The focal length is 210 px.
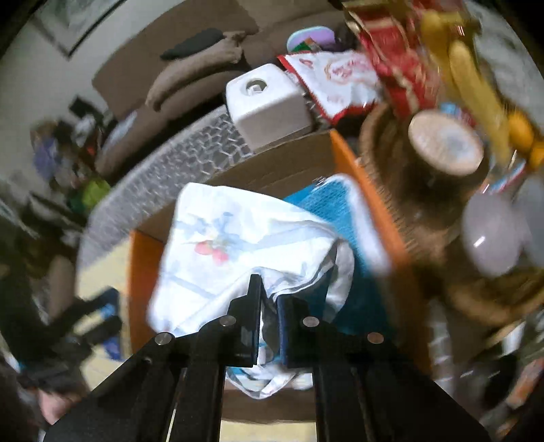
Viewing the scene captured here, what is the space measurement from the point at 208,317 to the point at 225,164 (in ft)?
1.024

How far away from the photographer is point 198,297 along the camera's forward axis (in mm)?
184

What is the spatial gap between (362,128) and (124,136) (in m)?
1.173

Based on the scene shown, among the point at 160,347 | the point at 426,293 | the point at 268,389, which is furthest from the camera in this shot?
the point at 426,293

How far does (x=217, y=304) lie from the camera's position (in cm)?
13.0

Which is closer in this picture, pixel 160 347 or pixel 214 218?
pixel 160 347

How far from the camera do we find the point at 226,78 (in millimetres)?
741

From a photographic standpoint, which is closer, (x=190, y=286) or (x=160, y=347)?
(x=160, y=347)

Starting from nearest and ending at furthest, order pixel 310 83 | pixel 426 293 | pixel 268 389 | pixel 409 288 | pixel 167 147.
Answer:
pixel 409 288, pixel 268 389, pixel 426 293, pixel 310 83, pixel 167 147

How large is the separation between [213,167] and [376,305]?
366 millimetres

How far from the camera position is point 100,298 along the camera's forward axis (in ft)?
0.568

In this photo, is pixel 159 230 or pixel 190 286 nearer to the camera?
pixel 190 286

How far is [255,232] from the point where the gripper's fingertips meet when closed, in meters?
0.067

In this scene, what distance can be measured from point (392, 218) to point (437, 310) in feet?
0.435

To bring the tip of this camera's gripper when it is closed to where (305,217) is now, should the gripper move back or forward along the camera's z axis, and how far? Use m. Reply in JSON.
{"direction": "forward", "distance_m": 0.038}

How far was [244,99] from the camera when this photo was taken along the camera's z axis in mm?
291

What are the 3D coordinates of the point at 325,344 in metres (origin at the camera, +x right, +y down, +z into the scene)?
(0.022, 0.044, 0.066)

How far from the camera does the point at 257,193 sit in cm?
20.5

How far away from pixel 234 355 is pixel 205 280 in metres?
0.133

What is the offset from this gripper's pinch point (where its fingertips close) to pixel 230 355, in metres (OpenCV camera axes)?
(-0.015, 0.010, -0.065)

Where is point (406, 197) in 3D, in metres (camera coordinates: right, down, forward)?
(0.169, -0.035, 0.214)

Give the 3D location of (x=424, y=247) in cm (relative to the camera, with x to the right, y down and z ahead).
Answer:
(17.9, 2.4, 18.9)

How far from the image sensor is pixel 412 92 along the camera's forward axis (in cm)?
16.0

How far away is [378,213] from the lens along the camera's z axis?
0.146m

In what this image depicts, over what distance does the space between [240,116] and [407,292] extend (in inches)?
11.58

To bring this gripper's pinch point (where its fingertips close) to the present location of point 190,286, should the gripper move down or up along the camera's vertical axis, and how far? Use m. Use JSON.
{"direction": "down", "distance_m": 0.024}

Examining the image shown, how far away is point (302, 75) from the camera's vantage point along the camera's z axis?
0.284m
